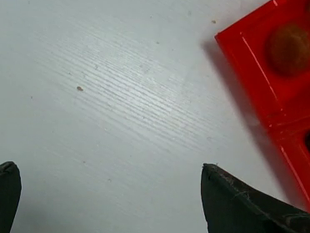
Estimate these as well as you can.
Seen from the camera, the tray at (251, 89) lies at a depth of 14.3 inches.
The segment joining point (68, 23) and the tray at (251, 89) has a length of 8.3 inches.
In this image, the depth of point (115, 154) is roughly 14.1 inches.
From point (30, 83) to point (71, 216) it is 5.9 inches.
